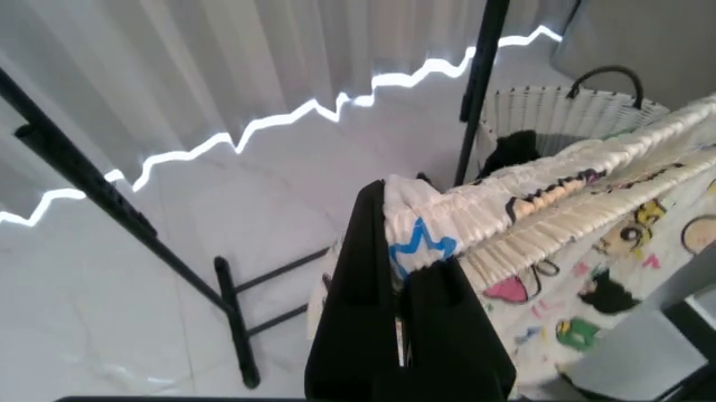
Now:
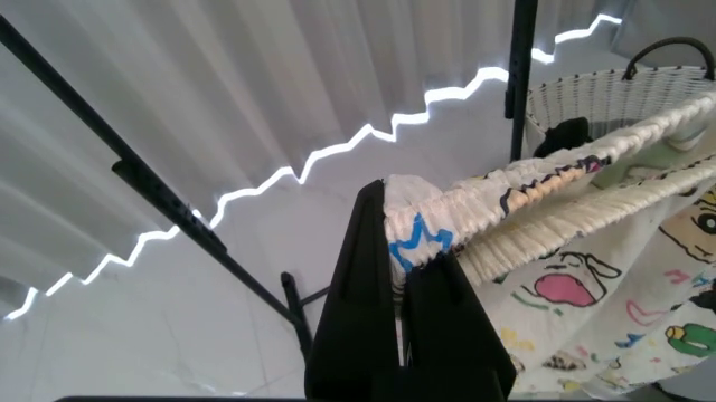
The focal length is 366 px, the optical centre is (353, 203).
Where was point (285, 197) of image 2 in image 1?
[221, 171]
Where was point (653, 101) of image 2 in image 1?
[589, 121]
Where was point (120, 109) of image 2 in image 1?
[24, 52]
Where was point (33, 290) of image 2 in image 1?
out of view
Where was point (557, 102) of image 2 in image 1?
[508, 111]
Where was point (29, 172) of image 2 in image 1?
out of view
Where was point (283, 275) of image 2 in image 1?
[217, 259]
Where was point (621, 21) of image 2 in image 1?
[562, 39]
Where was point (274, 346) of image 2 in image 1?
[202, 333]
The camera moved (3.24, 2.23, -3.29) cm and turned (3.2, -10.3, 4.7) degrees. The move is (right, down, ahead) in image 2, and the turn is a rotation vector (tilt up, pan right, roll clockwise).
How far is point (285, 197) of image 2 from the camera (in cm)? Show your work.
Same point in image 1: (221, 171)
Lens distortion: small
Without the rotation = (221, 171) rotated by (-3.2, 10.3, -4.7) degrees = (291, 200)
Disparity in x = 291 − 285 = 6 px, too small to triangulate
Depth ≈ 144.4 cm
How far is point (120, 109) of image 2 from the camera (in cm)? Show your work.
Same point in image 1: (24, 52)
Lens distortion: small
Without the rotation = (24, 52) rotated by (-3.2, 10.3, -4.7) degrees = (123, 114)
Disparity in y = 114 − 109 = 5 px, too small to triangulate
Depth ≈ 110.8 cm
